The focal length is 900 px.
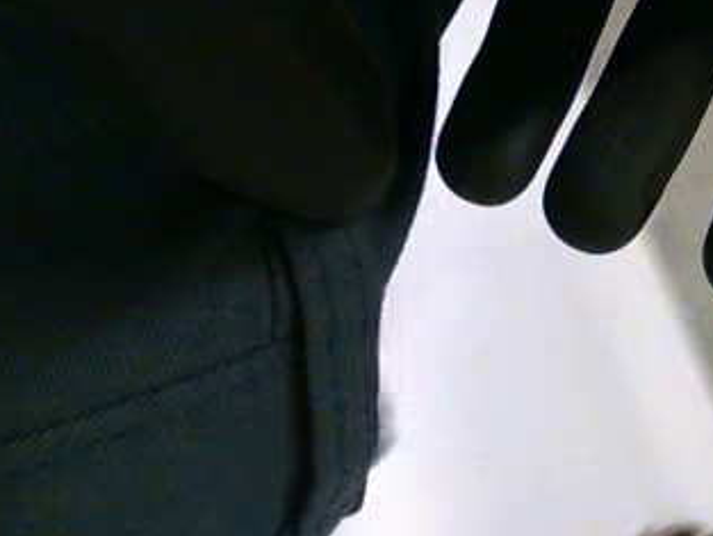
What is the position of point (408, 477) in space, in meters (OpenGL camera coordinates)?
(0.019, -0.074, -0.317)

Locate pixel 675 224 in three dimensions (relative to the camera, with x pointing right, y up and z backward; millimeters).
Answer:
(237, 32, -644)

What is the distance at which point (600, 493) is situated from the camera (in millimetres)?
431

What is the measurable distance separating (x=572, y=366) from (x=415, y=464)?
16.5 centimetres

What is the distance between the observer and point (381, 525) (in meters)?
0.297

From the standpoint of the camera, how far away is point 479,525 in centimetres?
34.0

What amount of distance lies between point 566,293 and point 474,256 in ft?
0.311

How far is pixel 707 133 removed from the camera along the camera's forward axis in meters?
0.617

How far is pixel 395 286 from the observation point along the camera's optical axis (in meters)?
0.351

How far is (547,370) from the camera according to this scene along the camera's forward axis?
0.432 metres

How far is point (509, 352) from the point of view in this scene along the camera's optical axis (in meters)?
0.408

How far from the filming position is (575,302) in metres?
0.489

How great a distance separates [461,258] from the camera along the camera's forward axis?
0.402 m

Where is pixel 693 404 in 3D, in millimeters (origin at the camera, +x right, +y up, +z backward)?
(235, -96, -601)
